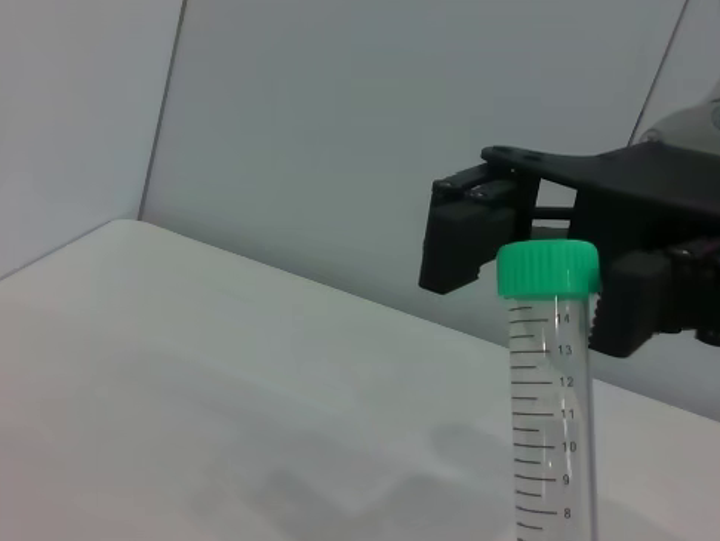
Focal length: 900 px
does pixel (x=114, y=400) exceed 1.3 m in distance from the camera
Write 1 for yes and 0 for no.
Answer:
0
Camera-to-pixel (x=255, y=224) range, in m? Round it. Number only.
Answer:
0.79
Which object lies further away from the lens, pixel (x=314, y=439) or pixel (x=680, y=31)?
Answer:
pixel (x=680, y=31)
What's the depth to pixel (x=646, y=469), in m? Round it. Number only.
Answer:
0.64
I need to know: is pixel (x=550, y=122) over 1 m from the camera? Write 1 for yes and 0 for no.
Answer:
0
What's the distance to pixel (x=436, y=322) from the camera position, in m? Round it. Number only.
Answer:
0.78
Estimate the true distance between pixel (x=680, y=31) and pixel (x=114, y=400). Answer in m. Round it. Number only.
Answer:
0.49
